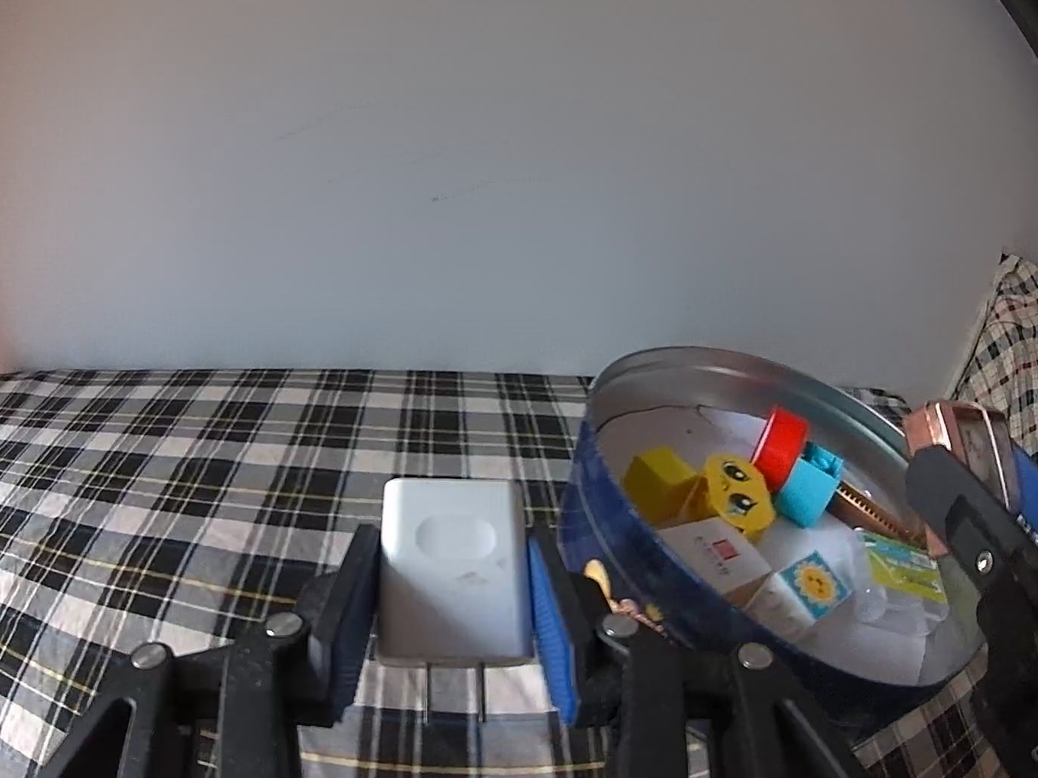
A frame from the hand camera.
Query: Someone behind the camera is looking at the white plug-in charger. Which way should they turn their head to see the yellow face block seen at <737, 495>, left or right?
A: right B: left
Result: A
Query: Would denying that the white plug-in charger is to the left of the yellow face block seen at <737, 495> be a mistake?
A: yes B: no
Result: A
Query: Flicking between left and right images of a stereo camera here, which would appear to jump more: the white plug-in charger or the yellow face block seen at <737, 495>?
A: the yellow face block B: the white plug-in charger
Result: B
